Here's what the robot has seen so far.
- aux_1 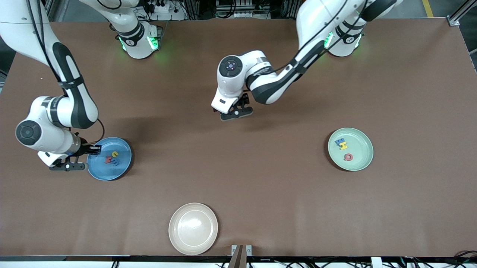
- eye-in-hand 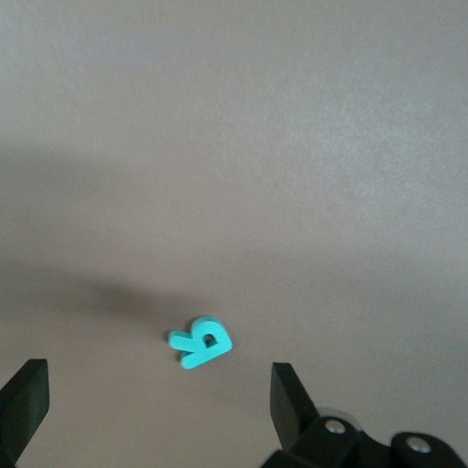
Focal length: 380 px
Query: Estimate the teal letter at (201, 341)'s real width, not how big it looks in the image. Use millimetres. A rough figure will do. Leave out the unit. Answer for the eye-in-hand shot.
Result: 32
